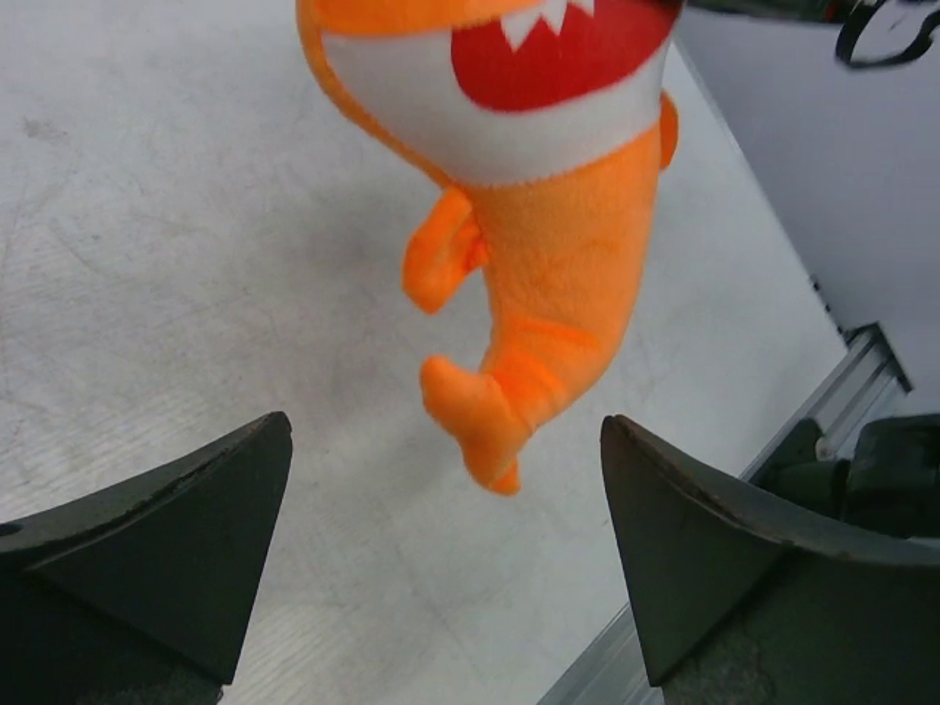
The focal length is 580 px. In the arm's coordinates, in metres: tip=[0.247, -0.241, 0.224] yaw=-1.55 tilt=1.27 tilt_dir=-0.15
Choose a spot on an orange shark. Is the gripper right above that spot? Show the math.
Orange shark: at (533, 109)
Where the gripper would land: (281, 496)
Error right in the picture ≈ 0.011 m
Error up in the picture ≈ 0.084 m
Picture right, in the arm's axes = (cos(yaw), sin(yaw)) = (cos(-1.55), sin(-1.55)) = (0.021, -1.000)
Picture up, in the arm's axes = (-sin(yaw), cos(yaw)) = (1.000, 0.021)
Move = error right · picture right + error up · picture up = 0.011 · (0.021, -1.000) + 0.084 · (1.000, 0.021) = (0.084, -0.009) m
Goal = tip + move = (0.247, -0.241) + (0.084, -0.009) = (0.331, -0.250) m
Length of the move = √(0.084² + (-0.009)²) = 0.084 m
Lined up (within 0.02 m)? 0.084 ≥ 0.02, so no
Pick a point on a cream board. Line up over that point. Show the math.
Cream board: at (203, 231)
Where the gripper would land: (281, 496)
Error right in the picture ≈ -0.064 m
Error up in the picture ≈ 0.148 m
Picture right, in the arm's axes = (cos(yaw), sin(yaw)) = (cos(-1.55), sin(-1.55)) = (0.021, -1.000)
Picture up, in the arm's axes = (-sin(yaw), cos(yaw)) = (1.000, 0.021)
Move = error right · picture right + error up · picture up = -0.064 · (0.021, -1.000) + 0.148 · (1.000, 0.021) = (0.147, 0.067) m
Goal = tip + move = (0.247, -0.241) + (0.147, 0.067) = (0.394, -0.174) m
Length of the move = √(0.147² + 0.067²) = 0.162 m
Lined up to begin with (within 0.02 m)? 0.162 ≥ 0.02, so no
